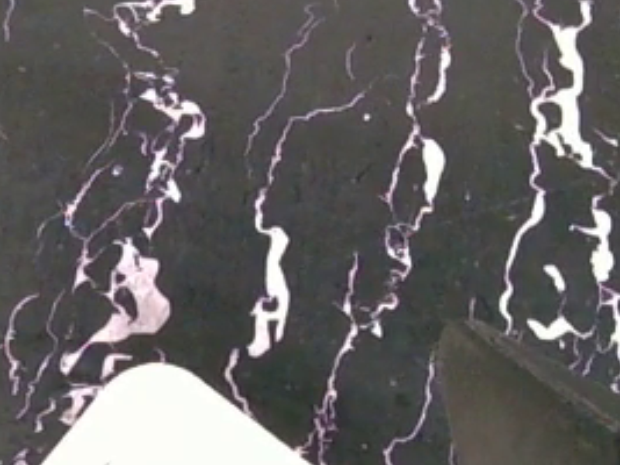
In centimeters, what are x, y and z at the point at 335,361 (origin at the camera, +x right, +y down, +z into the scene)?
(0.9, 5.0, 35.9)

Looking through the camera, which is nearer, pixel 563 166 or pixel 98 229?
pixel 98 229

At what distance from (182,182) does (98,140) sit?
0.040 metres

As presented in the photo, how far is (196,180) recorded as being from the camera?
1.218ft

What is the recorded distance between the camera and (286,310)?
14.23 inches

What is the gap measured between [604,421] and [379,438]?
0.837 ft

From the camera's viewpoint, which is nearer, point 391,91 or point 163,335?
point 163,335

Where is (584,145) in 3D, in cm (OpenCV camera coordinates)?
(10.9, -3.5, 39.0)

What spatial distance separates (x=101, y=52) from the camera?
0.382 meters

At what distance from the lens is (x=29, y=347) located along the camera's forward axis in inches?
13.68

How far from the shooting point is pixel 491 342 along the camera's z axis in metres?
0.136

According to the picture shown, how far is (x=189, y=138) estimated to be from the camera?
14.80 inches

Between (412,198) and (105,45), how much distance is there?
144mm

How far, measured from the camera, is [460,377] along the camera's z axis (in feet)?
0.484

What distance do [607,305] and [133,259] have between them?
18.6 centimetres

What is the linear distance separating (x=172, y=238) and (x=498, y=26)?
0.541ft

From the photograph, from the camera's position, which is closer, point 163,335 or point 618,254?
point 163,335

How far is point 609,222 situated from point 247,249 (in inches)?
5.67

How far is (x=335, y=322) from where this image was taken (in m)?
0.362

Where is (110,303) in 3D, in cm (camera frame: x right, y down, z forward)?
(-7.9, 2.8, 35.5)

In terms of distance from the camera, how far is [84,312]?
35.3 centimetres
